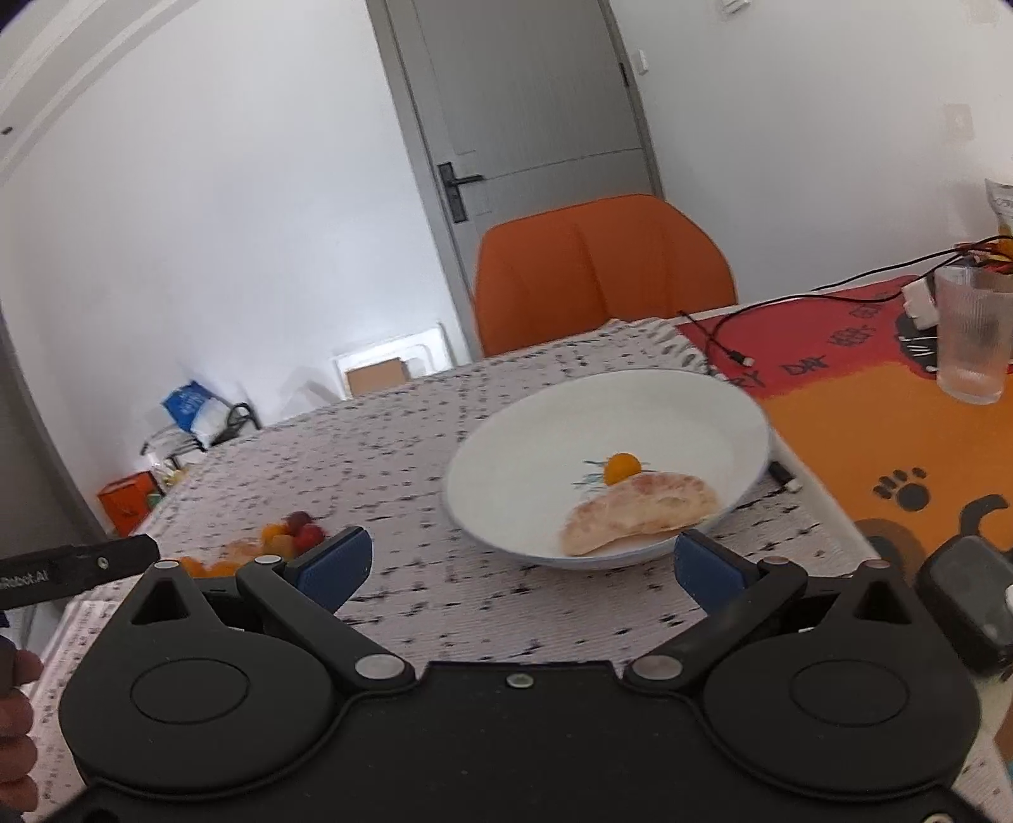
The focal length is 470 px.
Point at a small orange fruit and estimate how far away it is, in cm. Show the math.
Position in the image: (621, 467)
Edge pixels: (603, 475), (637, 458)
Size in pixels = √((637 − 603)² + (475 − 458)²) = 38 px
True size ≈ 2.5 cm
Depth = focal length × true size / size in pixels = 470 × 2.5 / 38 = 30.9 cm
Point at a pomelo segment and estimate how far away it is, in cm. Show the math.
Position in the image: (640, 510)
Edge pixels: (564, 526), (711, 488)
Size in pixels = √((711 − 564)² + (526 − 488)²) = 152 px
True size ≈ 8.2 cm
Depth = focal length × true size / size in pixels = 470 × 8.2 / 152 = 25.4 cm
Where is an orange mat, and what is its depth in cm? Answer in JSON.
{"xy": [887, 431], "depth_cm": 26.7}
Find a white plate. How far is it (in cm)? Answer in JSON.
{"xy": [697, 406], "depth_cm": 31.5}
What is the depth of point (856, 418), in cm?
29.2
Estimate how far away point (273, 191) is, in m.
1.477
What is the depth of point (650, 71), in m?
1.237
